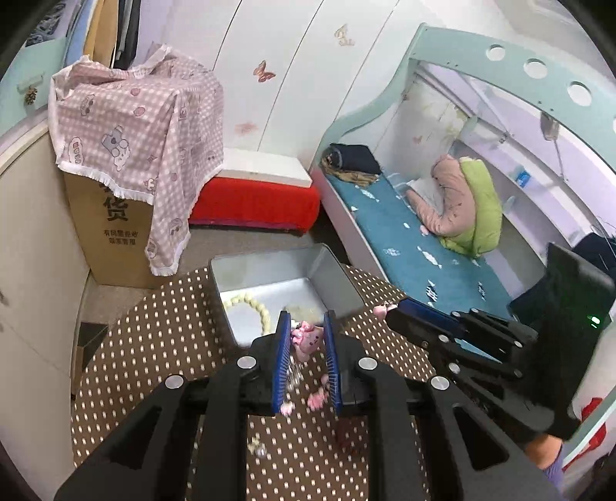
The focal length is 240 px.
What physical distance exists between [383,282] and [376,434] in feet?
1.184

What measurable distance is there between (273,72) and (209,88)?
17.95 inches

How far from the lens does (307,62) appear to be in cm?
99.6

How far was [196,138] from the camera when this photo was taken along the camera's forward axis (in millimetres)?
687

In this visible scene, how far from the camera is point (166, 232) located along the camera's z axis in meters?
0.583

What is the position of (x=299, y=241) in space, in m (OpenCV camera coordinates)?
(-0.061, -0.111, 1.511)

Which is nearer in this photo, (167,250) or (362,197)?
(167,250)

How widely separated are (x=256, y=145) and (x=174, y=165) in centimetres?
92.0

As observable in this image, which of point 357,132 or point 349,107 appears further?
point 357,132

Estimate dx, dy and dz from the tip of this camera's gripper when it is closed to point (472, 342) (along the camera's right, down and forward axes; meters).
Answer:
(0.130, 0.032, 0.018)

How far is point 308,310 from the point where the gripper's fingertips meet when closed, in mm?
167

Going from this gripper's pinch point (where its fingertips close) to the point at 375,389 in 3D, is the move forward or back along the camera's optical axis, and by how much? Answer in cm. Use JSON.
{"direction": "back", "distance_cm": 6.9}

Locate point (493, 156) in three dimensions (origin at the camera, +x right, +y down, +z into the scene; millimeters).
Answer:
(1448, -802, 1326)

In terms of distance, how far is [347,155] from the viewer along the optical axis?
1.301 meters

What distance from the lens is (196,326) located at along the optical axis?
22.9 centimetres

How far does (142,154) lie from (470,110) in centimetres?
222.5

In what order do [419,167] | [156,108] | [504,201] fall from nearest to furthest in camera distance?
1. [156,108]
2. [504,201]
3. [419,167]

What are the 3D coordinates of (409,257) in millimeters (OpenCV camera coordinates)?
(470, -6, 1048)

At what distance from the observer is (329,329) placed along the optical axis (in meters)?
0.099

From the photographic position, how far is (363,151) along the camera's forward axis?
1.361 meters

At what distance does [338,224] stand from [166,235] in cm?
87.1

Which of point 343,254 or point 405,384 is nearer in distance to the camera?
point 405,384

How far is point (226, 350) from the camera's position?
0.695 ft

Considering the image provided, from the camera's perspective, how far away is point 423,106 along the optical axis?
1.327 metres

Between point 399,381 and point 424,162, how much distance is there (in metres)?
2.099

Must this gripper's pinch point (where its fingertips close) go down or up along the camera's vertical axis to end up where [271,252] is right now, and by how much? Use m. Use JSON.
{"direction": "up", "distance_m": 0.041}

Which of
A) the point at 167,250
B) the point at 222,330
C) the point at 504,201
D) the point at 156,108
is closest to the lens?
the point at 222,330
